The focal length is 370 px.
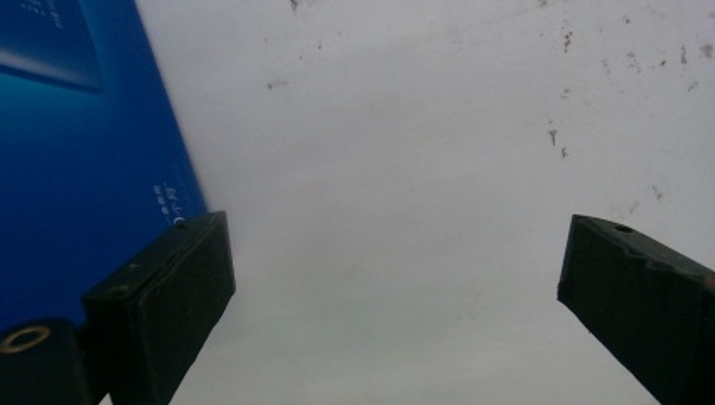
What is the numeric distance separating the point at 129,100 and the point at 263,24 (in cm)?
7.3

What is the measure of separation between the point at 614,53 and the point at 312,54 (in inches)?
5.71

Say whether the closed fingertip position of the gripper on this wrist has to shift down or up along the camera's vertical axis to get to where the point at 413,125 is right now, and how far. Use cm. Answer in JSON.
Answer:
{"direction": "up", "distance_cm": 4.7}

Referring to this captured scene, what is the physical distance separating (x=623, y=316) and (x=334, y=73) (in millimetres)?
156

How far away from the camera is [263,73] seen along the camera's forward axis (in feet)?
0.61

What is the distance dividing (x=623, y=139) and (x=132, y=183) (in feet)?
0.74

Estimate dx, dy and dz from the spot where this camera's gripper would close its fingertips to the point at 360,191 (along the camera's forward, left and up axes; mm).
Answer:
(80, 9, 14)

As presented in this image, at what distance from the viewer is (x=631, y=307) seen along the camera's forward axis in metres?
0.07

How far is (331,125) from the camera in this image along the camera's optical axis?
0.620 ft

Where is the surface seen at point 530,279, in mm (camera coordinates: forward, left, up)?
(195, -92, -41)

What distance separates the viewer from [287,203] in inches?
7.81

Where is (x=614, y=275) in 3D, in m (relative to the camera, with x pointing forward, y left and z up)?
(0.077, -0.054, -0.015)

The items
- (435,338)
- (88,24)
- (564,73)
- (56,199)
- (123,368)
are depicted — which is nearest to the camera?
(123,368)

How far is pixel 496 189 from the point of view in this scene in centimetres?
18.8

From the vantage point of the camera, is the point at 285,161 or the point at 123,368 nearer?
the point at 123,368

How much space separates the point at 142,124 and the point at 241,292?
0.10 metres

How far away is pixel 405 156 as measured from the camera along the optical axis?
7.43 inches

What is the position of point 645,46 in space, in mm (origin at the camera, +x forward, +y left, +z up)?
(171, -135, 74)

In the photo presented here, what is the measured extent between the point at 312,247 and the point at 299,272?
0.02 meters

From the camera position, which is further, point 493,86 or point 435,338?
point 435,338

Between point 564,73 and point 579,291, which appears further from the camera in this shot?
point 564,73

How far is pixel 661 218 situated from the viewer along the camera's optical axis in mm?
184

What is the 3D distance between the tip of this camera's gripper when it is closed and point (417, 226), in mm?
84

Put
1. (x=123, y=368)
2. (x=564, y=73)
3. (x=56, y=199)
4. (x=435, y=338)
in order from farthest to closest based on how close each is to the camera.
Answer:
1. (x=435, y=338)
2. (x=564, y=73)
3. (x=56, y=199)
4. (x=123, y=368)

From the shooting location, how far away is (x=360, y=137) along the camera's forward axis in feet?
0.62

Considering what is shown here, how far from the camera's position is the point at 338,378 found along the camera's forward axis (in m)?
0.22

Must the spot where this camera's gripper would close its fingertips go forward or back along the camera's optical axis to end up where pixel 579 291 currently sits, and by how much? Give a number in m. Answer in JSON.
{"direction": "back", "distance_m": 0.025}
